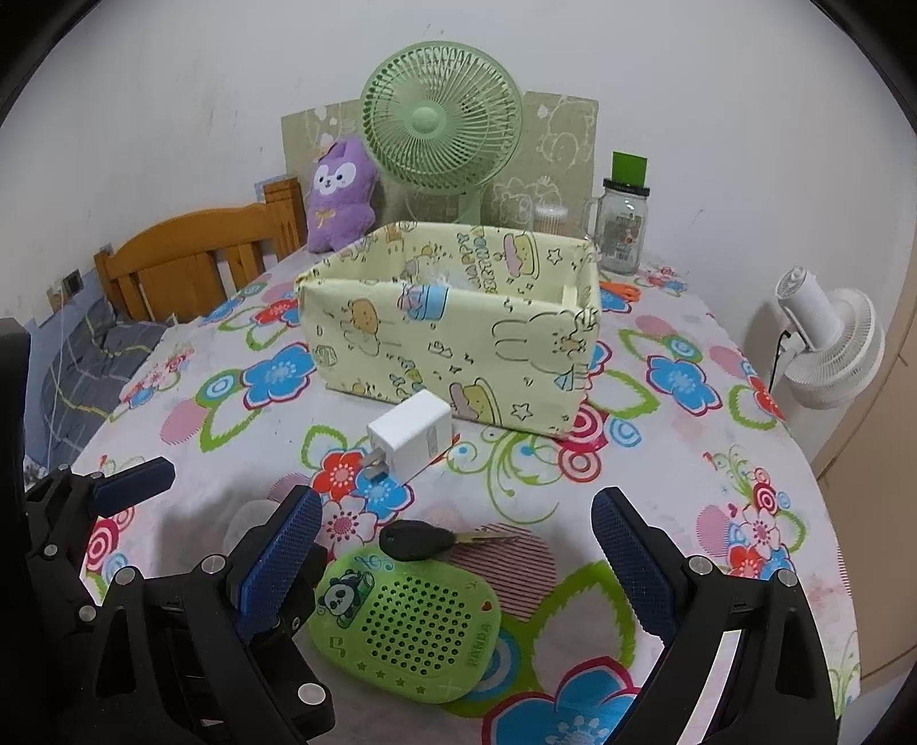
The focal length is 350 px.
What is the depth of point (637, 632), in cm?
13.1
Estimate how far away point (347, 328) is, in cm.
22.2
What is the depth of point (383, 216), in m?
0.615
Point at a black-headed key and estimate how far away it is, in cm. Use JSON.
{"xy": [422, 540], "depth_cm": 17.0}
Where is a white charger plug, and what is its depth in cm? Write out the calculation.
Position in the image: (410, 442)
Opposite edges: (372, 465), (449, 406)
Span in the image = √((449 - 372)² + (465 - 406)²) = 97 px
Physical span ≈ 5.7 cm
Depth = focal length × physical span / span in the image = 350 × 5.7 / 97 = 20.6 cm
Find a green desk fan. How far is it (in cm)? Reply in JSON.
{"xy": [442, 126], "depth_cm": 32.4}
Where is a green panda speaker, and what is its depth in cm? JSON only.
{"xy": [410, 628], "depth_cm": 14.0}
